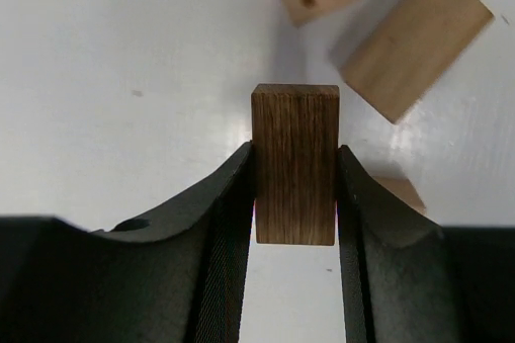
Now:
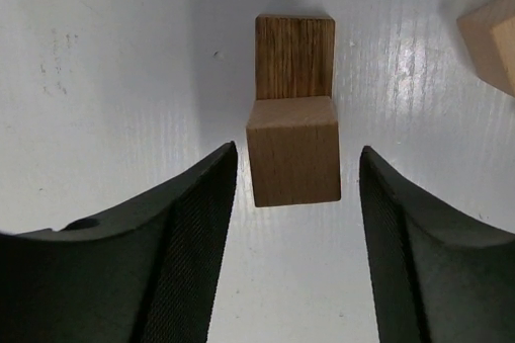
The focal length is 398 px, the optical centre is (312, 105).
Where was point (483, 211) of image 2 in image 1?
hidden
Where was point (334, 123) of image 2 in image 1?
moved
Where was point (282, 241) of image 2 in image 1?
[110, 166]
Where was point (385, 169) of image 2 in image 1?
on the gripper
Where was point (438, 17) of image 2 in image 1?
out of view
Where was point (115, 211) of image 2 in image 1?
on the gripper
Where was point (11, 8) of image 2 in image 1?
out of view
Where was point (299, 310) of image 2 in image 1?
hidden
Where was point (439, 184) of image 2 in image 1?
hidden
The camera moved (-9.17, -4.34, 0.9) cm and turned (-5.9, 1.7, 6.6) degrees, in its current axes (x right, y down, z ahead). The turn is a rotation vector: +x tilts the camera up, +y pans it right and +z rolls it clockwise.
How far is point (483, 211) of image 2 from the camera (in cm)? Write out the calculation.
Match in image 1: hidden, so can't triangulate
Depth by eye ≈ 19.2 cm
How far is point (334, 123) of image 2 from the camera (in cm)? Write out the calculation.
Match in image 1: it moved, so can't triangulate
Depth by eye ≈ 12.7 cm
